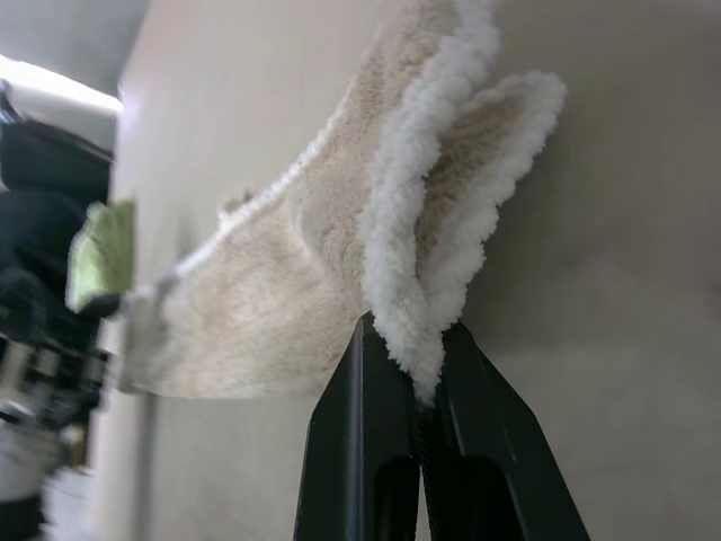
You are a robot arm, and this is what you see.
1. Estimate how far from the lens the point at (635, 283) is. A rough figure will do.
4 in.
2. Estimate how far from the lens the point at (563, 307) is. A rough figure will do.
4 in.
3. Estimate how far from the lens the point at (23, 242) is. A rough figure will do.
35 in.
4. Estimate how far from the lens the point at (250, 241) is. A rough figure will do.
8 in.
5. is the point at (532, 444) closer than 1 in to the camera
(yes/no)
No.
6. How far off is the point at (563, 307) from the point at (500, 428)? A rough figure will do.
2 in.
